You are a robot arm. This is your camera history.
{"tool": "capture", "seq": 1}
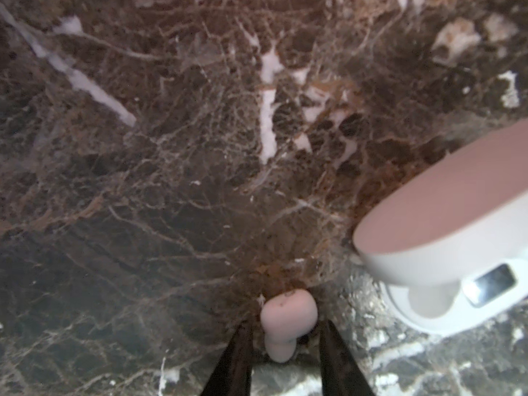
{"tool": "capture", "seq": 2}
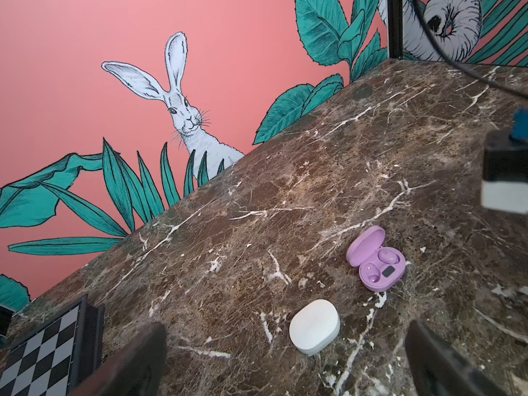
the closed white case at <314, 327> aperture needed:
5.9 cm
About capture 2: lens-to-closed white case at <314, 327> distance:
27.2 cm
